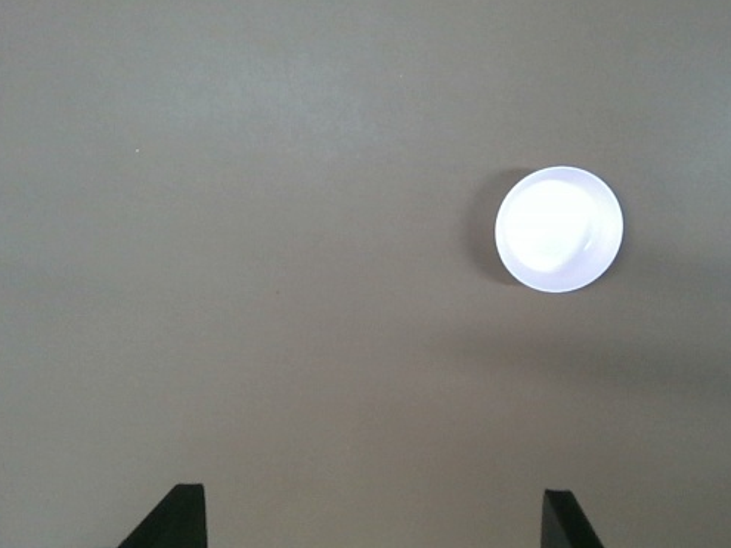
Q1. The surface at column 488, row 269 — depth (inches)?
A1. 23.5in

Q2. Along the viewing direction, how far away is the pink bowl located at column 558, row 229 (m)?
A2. 0.574m

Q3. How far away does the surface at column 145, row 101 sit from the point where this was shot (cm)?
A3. 62.1cm

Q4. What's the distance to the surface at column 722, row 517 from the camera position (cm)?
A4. 60.2cm

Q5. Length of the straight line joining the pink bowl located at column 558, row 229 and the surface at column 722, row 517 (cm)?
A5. 38.5cm

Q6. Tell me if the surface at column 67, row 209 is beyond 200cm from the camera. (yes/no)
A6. no

